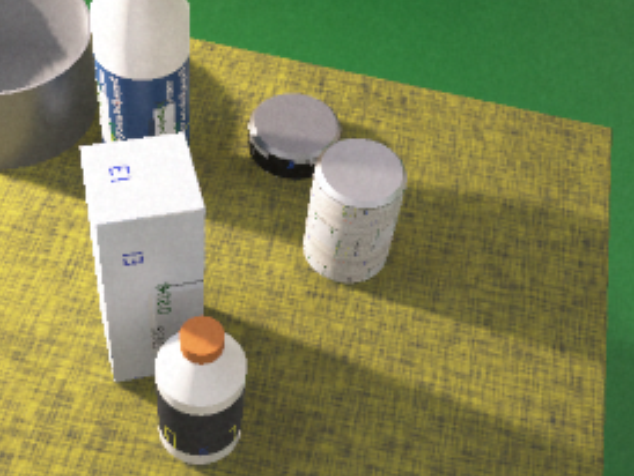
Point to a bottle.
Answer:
(200, 391)

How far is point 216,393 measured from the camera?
2.193 feet

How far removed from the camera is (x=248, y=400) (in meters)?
0.777

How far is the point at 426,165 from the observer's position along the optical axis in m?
0.949

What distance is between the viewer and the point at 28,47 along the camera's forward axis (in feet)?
3.234

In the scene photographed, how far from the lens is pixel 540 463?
0.771 meters

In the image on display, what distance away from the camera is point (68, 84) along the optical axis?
0.858m

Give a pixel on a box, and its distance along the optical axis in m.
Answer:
(144, 246), 0.647 m
